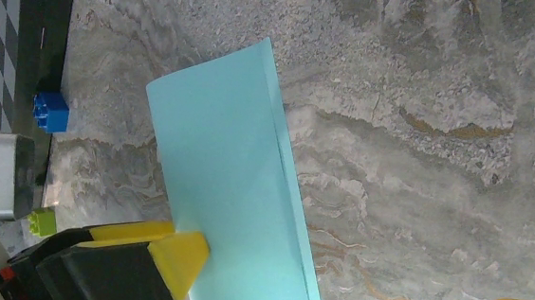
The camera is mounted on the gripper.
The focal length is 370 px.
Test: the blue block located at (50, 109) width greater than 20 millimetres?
yes
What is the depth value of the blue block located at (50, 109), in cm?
38.4 centimetres
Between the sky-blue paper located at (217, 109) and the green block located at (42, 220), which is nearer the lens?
the sky-blue paper
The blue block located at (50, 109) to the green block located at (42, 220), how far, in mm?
168 millimetres
